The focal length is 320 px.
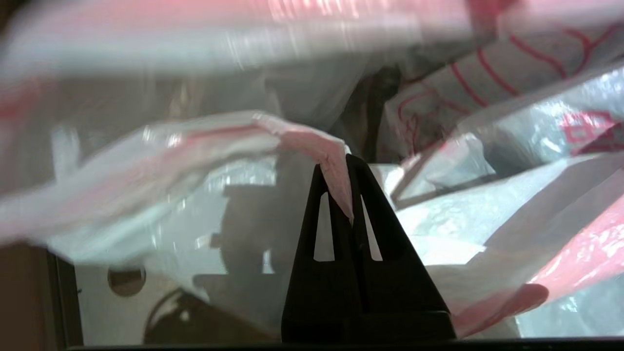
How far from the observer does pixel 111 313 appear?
46.4 cm

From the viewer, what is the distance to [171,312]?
17.76 inches

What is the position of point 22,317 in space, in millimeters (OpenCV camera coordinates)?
(-366, 176, 396)

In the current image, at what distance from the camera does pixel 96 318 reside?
0.466m

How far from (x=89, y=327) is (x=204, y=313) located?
0.183m

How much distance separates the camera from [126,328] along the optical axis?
0.458 m

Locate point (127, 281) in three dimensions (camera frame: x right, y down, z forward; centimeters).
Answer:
(-27.4, 15.4, 46.7)

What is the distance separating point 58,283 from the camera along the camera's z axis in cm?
45.0

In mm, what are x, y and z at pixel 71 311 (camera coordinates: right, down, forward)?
(-350, 196, 456)

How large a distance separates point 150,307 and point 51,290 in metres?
0.134

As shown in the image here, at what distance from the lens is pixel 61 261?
1.511 ft

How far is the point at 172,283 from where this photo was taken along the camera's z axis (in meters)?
0.458

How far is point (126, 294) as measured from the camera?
46.4 centimetres

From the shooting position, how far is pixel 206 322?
44.2 centimetres
